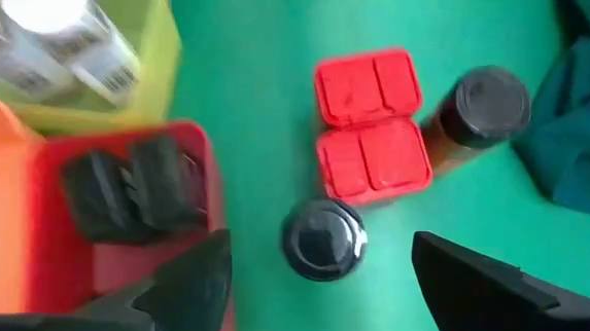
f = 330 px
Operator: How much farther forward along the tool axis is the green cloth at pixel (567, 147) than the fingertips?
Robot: Approx. 162 millimeters.
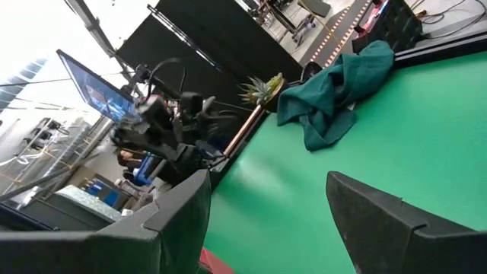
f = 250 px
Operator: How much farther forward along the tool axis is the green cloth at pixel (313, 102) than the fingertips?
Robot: Approx. 352 millimeters.
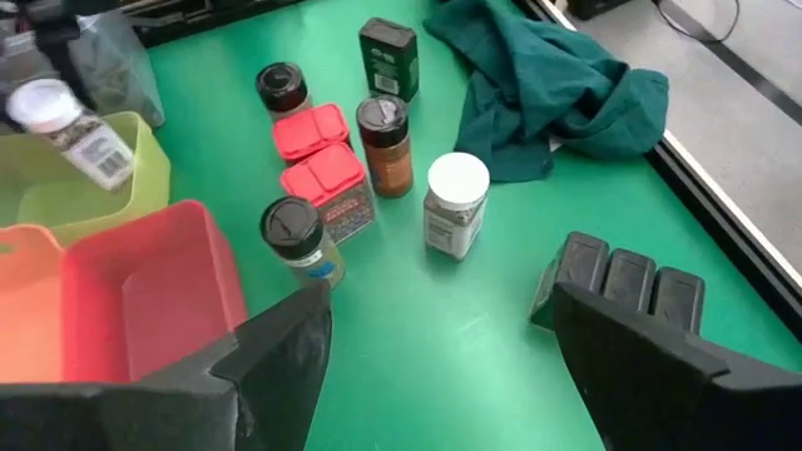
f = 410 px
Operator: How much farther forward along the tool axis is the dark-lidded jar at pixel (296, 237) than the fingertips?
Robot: Approx. 177 millimeters.
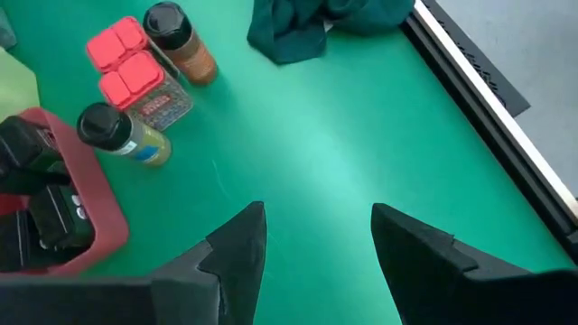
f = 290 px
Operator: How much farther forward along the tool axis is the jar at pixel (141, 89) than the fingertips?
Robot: Approx. 221 millimeters.
